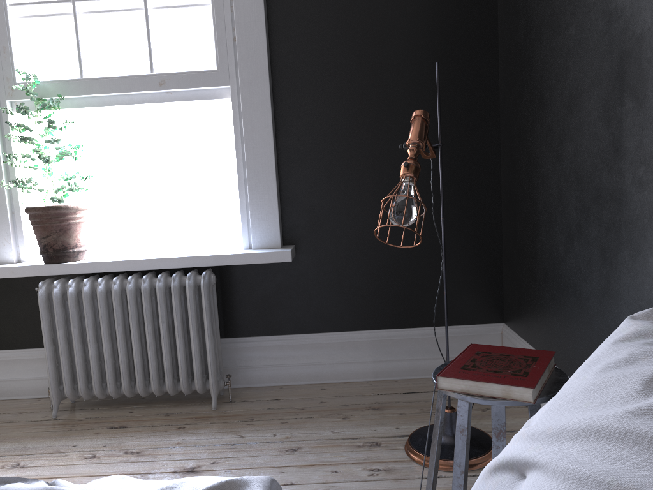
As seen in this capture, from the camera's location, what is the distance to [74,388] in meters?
3.43

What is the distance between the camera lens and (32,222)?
334cm

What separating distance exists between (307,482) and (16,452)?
1.60 meters

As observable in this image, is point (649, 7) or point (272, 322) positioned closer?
point (649, 7)

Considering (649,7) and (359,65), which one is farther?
(359,65)

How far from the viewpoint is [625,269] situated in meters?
2.06

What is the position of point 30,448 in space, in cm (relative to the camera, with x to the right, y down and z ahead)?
(-156, 101, 297)

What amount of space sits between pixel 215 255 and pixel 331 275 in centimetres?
76

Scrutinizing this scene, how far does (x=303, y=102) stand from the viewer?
3497 millimetres

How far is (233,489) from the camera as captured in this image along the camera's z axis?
0.96 m

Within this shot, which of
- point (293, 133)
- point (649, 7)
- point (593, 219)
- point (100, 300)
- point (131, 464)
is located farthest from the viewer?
point (293, 133)

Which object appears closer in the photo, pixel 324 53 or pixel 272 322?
pixel 324 53

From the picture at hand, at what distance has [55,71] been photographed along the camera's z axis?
11.2 feet

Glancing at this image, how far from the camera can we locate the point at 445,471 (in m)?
2.49

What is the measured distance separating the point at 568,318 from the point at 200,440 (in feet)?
6.32

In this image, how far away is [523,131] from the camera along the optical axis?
3.08 metres

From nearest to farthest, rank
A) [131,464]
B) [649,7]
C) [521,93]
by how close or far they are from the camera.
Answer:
[649,7]
[131,464]
[521,93]

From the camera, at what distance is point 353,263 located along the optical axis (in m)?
3.62

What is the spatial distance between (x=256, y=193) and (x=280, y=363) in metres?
1.12

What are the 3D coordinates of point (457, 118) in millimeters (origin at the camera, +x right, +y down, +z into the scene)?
(810, -852, 3494)

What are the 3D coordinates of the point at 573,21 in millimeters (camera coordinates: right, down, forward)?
(1037, -985, 2372)

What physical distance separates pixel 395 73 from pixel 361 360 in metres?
1.82

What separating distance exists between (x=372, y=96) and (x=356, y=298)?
1.27 m
